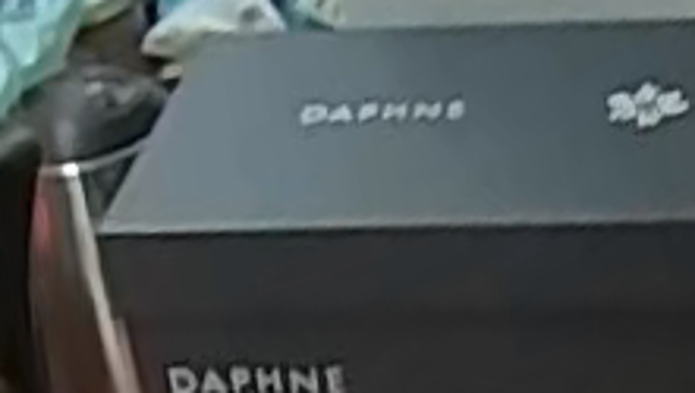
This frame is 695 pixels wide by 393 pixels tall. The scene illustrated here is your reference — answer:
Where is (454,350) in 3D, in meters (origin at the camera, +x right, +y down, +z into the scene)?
(0.043, 0.062, 0.723)

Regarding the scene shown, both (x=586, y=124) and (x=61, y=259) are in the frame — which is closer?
(x=586, y=124)

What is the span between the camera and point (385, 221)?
700 mm

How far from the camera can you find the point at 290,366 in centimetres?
73.7

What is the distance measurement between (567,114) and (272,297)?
14.6cm

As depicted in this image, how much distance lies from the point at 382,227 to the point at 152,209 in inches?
3.65

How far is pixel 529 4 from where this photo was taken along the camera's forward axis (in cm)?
116.3

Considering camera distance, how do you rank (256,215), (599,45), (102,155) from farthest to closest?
(102,155)
(599,45)
(256,215)

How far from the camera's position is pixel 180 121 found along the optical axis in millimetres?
796

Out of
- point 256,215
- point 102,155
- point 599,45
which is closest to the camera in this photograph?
point 256,215

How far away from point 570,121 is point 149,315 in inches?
7.46

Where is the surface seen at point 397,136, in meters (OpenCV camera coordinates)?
(0.021, -0.025, 0.767)

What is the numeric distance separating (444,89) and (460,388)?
0.129 m

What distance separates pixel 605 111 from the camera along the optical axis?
0.758m

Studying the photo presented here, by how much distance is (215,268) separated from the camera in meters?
0.717

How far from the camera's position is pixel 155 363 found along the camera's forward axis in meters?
0.745

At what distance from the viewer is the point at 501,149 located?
746 millimetres

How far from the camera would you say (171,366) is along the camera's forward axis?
74.3 centimetres

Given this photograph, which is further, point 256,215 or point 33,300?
point 33,300

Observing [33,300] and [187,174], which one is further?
[33,300]

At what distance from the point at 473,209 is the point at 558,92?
8.4cm

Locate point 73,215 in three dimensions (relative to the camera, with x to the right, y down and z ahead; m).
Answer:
(-0.147, 0.010, 0.995)
